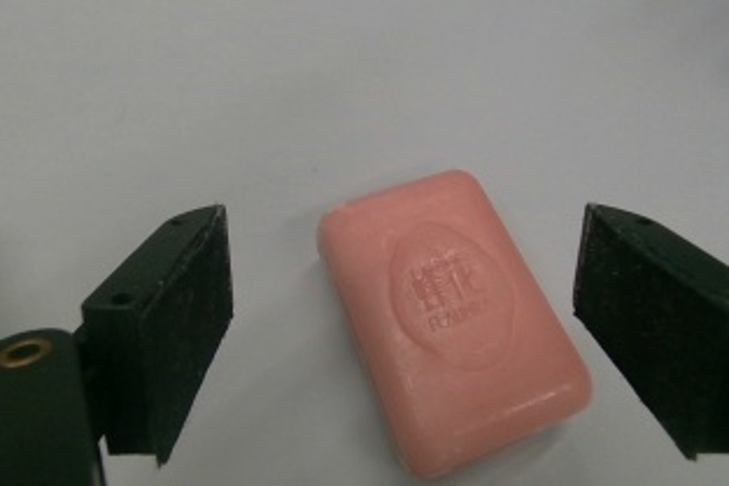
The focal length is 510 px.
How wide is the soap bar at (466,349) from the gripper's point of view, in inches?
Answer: Around 2.0 inches, I'd say.
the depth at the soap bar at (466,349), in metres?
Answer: Roughly 0.125 metres.
